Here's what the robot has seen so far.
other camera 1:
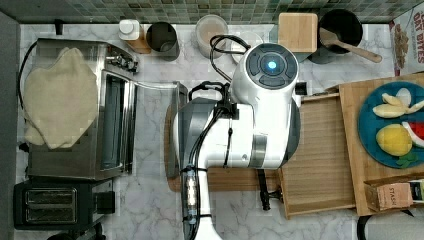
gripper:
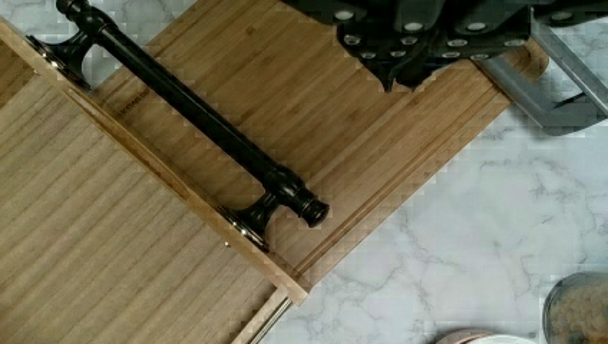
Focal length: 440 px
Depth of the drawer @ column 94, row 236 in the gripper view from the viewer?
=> approximately 414 mm
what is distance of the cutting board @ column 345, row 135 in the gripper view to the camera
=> approximately 432 mm
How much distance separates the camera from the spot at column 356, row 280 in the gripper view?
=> approximately 428 mm
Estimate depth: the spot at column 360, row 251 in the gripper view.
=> approximately 432 mm
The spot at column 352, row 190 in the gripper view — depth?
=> approximately 423 mm
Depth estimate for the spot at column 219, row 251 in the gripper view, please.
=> approximately 408 mm
